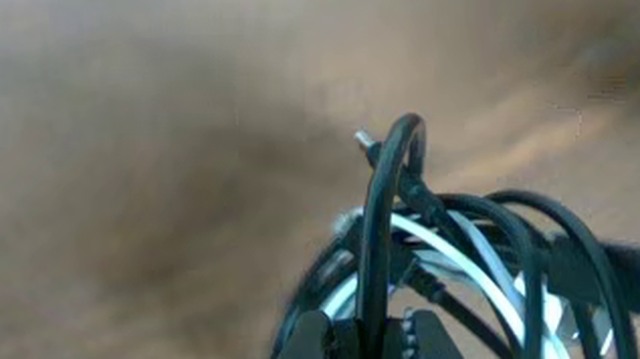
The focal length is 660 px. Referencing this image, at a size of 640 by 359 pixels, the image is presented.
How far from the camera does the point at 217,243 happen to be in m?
0.311

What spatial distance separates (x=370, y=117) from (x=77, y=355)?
17.5 cm

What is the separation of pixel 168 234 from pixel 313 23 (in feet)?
0.469

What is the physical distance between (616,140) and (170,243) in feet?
0.802

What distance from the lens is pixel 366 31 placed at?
0.369 metres

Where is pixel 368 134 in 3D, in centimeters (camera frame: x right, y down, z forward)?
(2.6, -2.4, 34.3)

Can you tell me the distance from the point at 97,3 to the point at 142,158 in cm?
9.8

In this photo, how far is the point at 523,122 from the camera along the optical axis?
355mm

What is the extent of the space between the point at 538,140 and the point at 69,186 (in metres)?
0.239

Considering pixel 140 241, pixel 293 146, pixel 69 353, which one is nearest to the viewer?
pixel 69 353

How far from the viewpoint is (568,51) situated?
14.91 inches

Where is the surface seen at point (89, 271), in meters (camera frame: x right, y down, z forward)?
(-0.100, 0.039, 0.301)

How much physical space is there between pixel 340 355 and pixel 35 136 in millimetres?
277

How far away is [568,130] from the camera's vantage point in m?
0.356

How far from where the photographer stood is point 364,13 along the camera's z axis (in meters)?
0.374

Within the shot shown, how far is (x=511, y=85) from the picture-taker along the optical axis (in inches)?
14.34

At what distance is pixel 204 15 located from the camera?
14.24 inches

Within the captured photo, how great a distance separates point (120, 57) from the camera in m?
0.345

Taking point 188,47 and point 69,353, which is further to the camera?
point 188,47

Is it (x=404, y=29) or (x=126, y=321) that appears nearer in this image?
(x=126, y=321)

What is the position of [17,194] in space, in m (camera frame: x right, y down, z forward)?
(-0.137, 0.006, 0.311)

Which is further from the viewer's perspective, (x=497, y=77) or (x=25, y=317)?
(x=497, y=77)

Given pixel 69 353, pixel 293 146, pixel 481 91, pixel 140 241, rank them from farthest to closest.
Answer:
pixel 481 91 → pixel 293 146 → pixel 140 241 → pixel 69 353
